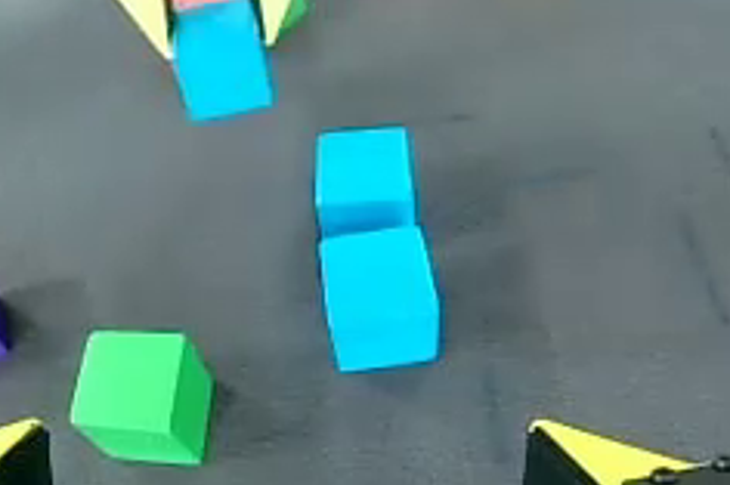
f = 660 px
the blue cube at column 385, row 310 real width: 3.0cm
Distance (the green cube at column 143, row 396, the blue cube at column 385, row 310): 6.8cm
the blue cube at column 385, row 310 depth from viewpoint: 17.2cm
